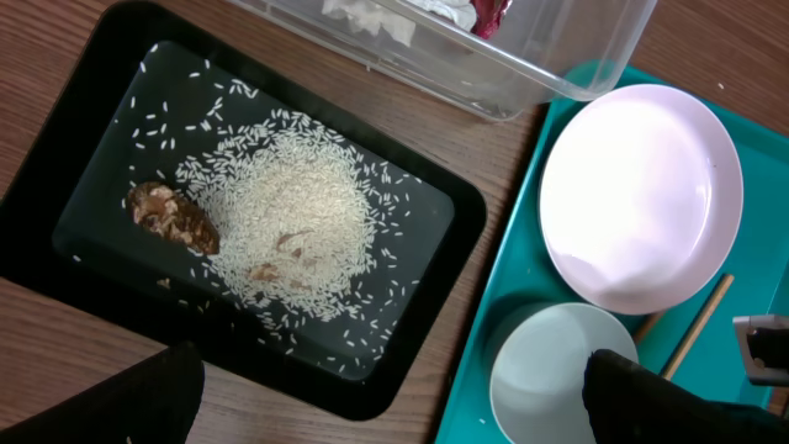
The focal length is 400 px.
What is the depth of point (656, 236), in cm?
34.6
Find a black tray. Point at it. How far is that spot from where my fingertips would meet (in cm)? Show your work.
Where the fingertips would meet: at (392, 365), depth ≈ 9.5 cm
Black tray: at (64, 221), depth ≈ 26.9 cm
Forward = object depth − fingertip depth = 26.9 − 9.5 = 17.4 cm
Right of the fingertips ≈ -22.4 cm
Down from the fingertips ≈ -3.5 cm
Straight-line distance = √(forward² + right² + down²) = √(17.4² + (-22.4)² + (-3.5)²) = 28.6 cm
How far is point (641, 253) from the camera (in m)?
0.345
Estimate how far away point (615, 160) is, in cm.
33.3
